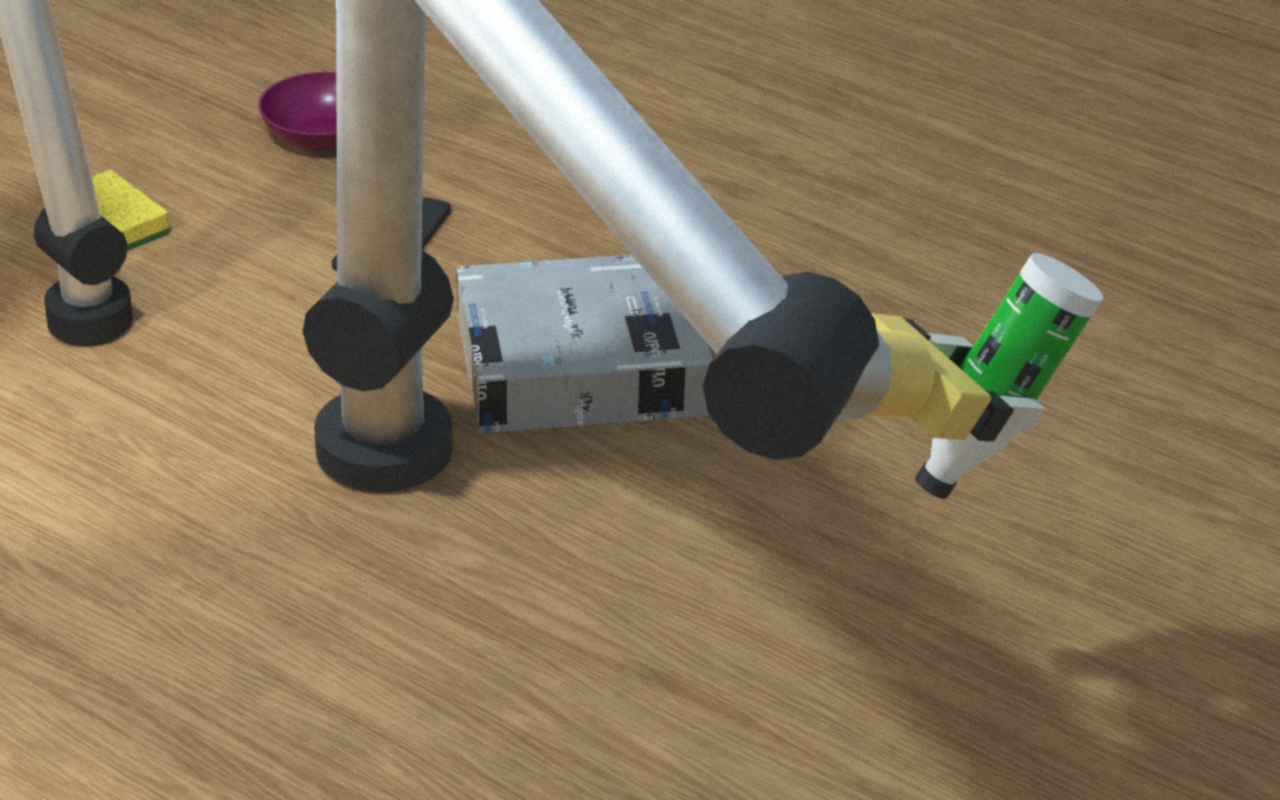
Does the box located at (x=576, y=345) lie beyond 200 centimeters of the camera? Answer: Yes
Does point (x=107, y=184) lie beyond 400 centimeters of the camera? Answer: No
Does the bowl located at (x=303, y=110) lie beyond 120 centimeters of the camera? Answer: Yes
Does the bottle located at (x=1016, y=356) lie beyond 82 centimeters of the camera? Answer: Yes
